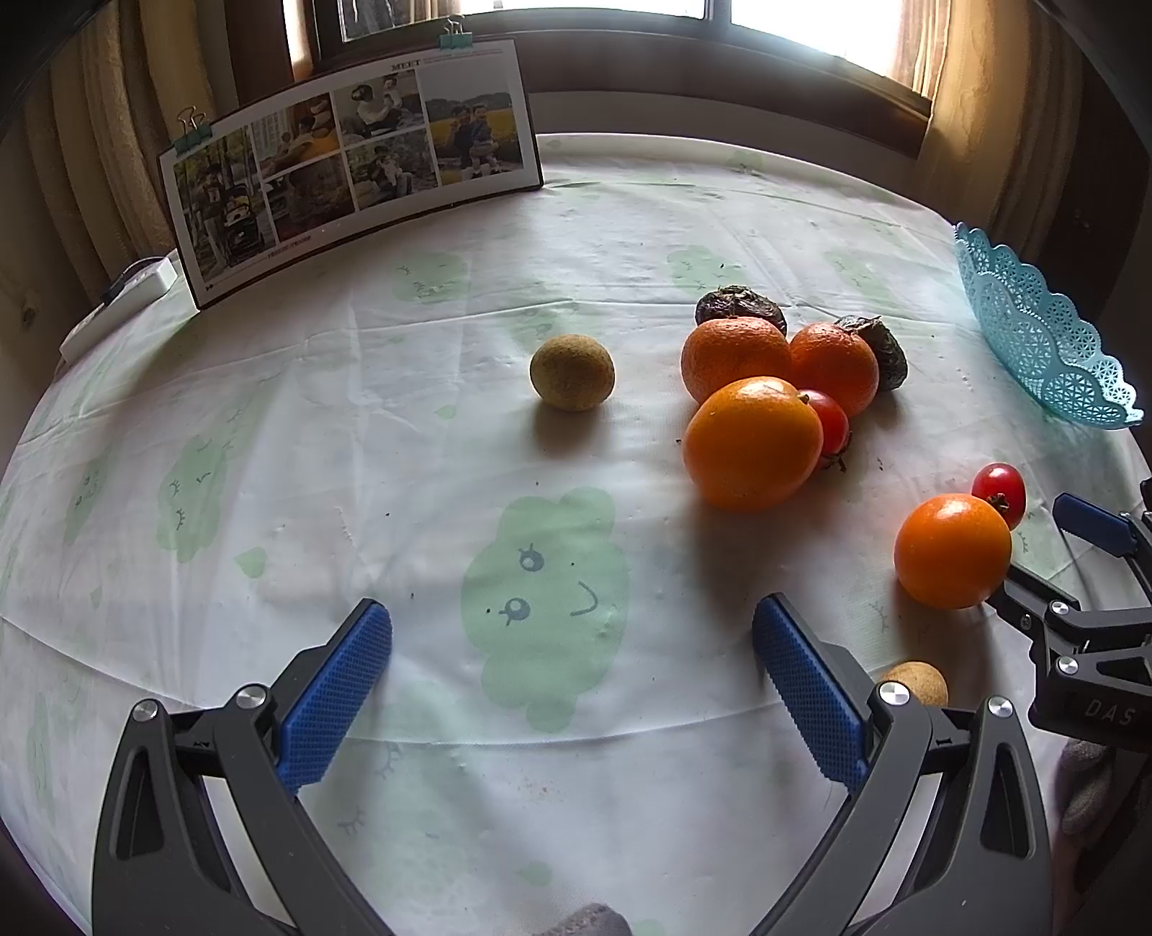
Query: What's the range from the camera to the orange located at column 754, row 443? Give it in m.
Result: 0.108 m
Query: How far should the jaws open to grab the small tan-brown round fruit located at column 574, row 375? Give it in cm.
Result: 2.8 cm
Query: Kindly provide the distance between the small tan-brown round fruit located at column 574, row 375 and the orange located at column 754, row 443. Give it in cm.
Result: 6.3 cm
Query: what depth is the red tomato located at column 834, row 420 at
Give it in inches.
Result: 4.9 in
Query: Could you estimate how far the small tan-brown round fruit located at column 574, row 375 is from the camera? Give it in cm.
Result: 14.3 cm
